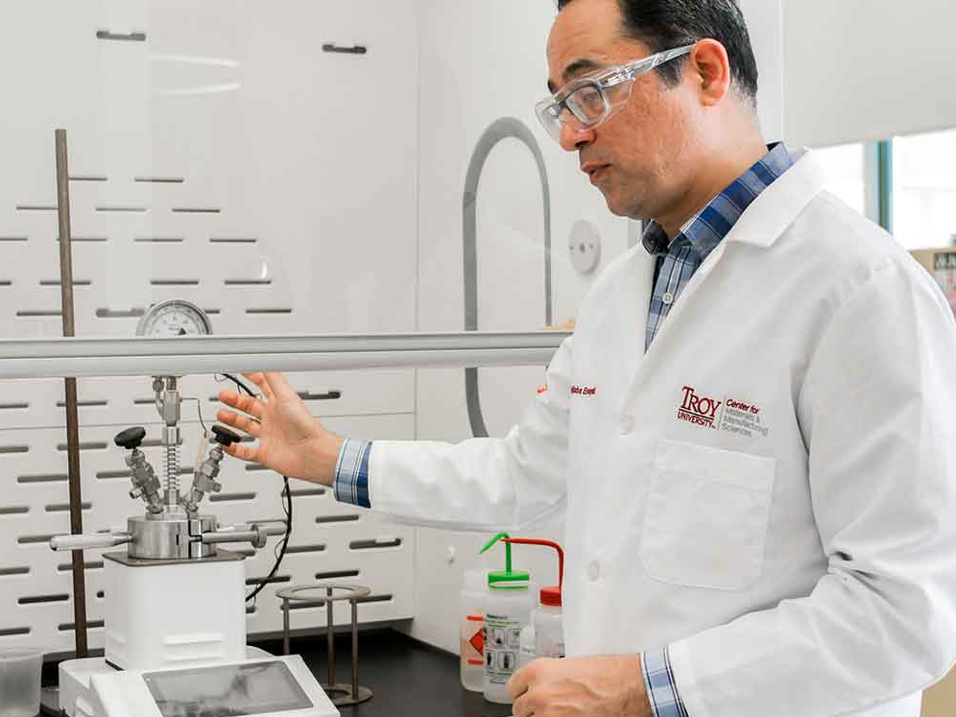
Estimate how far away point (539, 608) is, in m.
2.11
